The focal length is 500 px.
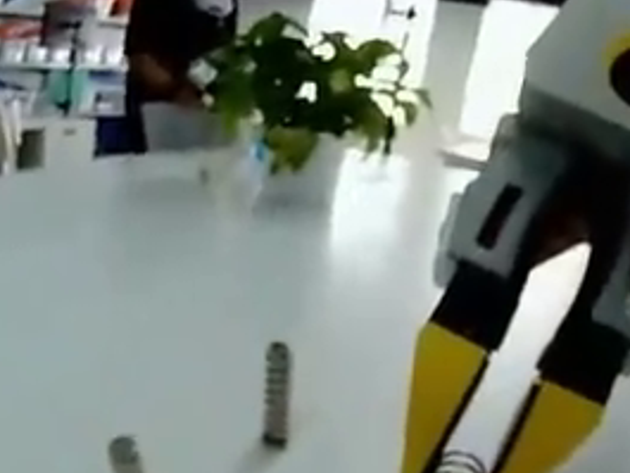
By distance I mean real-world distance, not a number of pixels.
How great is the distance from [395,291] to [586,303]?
0.373m

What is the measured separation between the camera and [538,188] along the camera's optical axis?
5.97 inches

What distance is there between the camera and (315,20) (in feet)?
17.311

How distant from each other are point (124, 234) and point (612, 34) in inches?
23.85

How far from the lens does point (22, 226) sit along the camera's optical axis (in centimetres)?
62.0

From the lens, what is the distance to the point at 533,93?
15.0cm

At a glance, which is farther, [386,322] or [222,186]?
[222,186]

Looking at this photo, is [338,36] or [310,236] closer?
[310,236]

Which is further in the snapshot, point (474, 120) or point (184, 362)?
point (474, 120)

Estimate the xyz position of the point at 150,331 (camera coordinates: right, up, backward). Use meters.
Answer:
(-0.129, -0.068, -0.369)

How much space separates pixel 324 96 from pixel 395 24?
83.85 inches

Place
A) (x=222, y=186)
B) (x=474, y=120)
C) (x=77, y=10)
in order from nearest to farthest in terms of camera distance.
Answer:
(x=222, y=186), (x=77, y=10), (x=474, y=120)

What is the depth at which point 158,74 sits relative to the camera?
1277 millimetres

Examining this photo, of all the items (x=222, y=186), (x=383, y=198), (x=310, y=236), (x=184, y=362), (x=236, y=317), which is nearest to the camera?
(x=184, y=362)

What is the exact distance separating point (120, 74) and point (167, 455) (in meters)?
4.785

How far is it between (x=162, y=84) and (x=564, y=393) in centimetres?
135.2

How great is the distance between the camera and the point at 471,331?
136 millimetres

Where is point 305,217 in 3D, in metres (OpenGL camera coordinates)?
(-0.016, 0.030, -0.792)

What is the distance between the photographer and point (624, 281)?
132mm

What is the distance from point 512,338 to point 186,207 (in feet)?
1.824

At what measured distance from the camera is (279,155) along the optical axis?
807 mm

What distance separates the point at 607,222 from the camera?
0.482ft

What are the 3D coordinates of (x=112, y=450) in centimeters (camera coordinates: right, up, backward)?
(-7.5, -7.0, -15.6)
